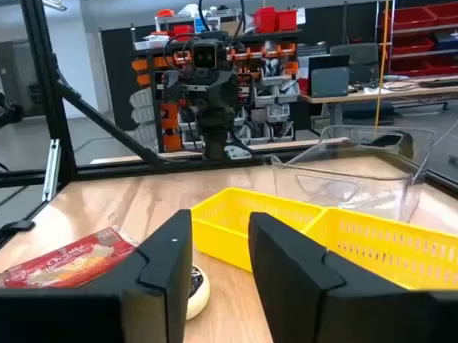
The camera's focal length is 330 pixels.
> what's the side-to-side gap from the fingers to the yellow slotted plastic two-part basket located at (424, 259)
About 9.0 in right.
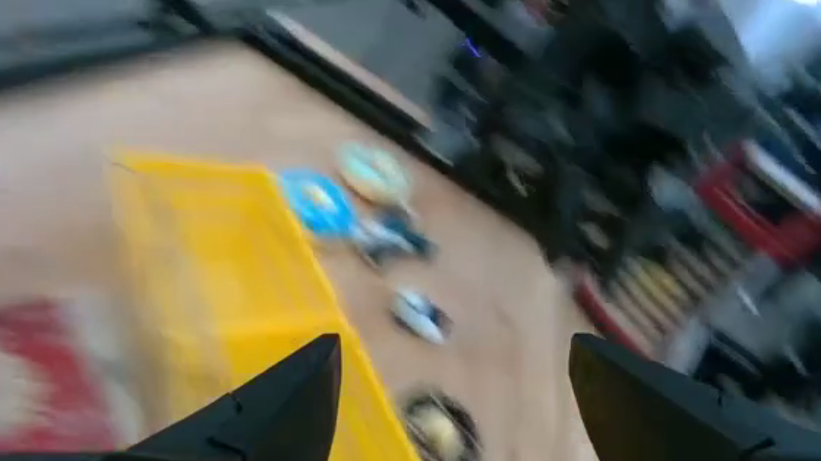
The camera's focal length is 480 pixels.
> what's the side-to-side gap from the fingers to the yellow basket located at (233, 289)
About 5.6 in left.
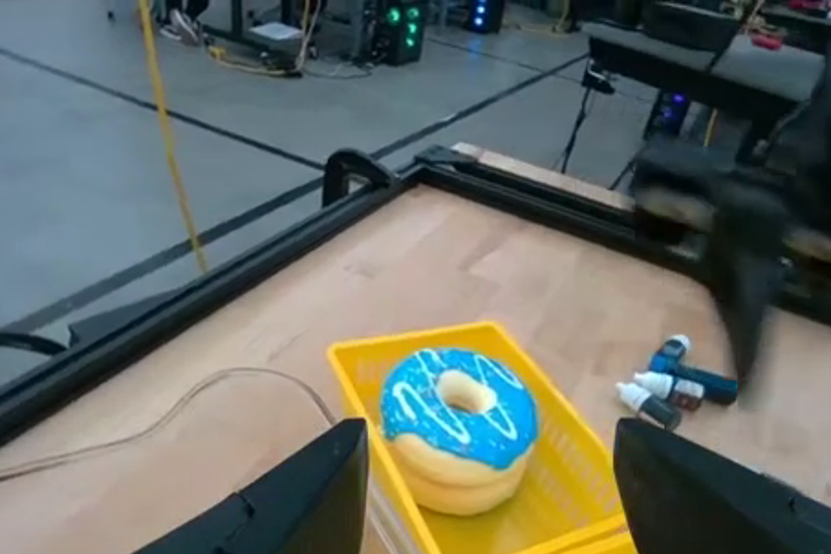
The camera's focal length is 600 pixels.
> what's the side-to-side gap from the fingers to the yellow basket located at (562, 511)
About 2.3 in right.
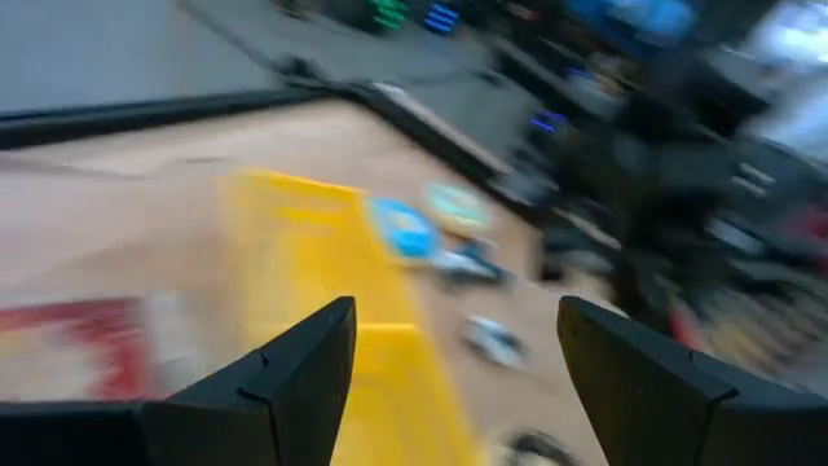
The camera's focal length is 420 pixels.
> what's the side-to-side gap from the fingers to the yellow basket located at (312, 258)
About 4.0 in left.
